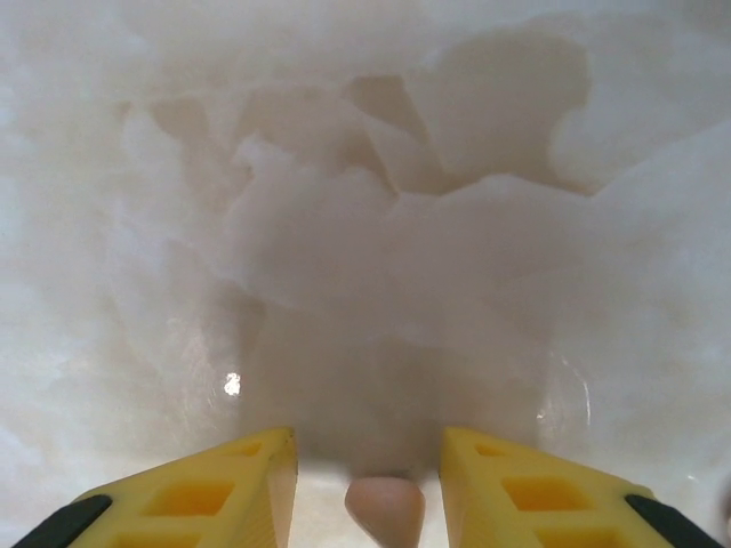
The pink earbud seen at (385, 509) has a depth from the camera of 9.6 cm.
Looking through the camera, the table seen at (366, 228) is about 8.3 cm away.
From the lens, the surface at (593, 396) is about 8.9 cm away.
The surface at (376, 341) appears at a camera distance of 8.9 cm.
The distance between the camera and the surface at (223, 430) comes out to 9.7 cm.
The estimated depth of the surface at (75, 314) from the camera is 9.2 cm.
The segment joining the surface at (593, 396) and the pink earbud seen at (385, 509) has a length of 4.9 cm.
